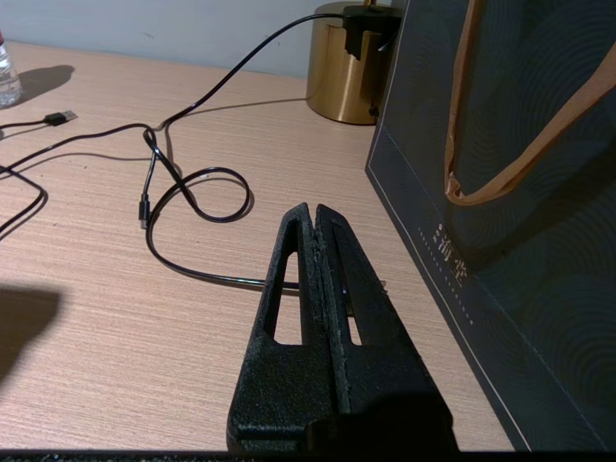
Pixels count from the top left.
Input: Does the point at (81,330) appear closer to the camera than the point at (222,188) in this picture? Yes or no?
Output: yes
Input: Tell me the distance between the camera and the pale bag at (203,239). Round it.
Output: pale bag not visible
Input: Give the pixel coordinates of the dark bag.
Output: (539,224)
